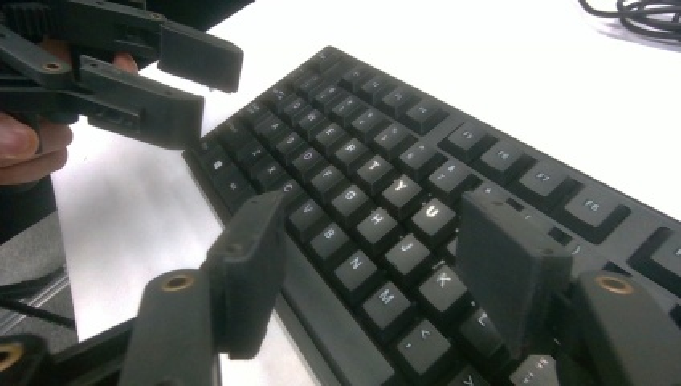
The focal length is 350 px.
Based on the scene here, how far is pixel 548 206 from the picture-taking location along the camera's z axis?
132 mm

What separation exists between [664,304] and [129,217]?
0.868 ft

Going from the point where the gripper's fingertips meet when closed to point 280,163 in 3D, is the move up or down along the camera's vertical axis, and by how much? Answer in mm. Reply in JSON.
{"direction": "up", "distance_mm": 26}

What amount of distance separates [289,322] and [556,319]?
0.328 feet

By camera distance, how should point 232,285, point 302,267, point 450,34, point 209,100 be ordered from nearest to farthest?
point 232,285 → point 302,267 → point 450,34 → point 209,100

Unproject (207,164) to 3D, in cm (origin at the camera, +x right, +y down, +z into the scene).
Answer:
(-7.8, -1.7, 20.7)

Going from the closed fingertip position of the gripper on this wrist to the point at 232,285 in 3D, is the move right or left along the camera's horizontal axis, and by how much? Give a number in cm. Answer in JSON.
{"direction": "left", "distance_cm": 3.0}

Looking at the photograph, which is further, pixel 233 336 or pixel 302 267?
pixel 302 267

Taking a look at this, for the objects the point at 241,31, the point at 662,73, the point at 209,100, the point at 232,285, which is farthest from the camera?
the point at 241,31

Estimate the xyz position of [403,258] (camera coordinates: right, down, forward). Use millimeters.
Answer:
(25, 25, 135)

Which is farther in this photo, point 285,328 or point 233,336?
point 285,328

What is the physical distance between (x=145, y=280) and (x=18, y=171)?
84 mm

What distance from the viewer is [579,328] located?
63 mm

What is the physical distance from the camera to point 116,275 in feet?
0.656

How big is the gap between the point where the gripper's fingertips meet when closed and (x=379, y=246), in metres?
0.035

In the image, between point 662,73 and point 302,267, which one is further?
point 662,73

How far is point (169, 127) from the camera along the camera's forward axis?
12.0cm

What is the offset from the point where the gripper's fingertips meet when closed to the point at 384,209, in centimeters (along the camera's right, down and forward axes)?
(1.1, -0.1, 4.4)

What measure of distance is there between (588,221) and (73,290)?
26.2 cm

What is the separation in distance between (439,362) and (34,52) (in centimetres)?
17.7

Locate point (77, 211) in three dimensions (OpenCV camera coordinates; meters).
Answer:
(-0.185, 0.012, 0.245)

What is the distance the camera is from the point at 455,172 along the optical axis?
0.150m

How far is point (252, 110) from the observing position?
0.224 meters

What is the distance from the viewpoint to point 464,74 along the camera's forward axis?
218 millimetres

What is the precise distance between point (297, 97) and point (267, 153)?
4.6 cm

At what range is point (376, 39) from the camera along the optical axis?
268 millimetres

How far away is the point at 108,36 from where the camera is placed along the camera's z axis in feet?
0.546
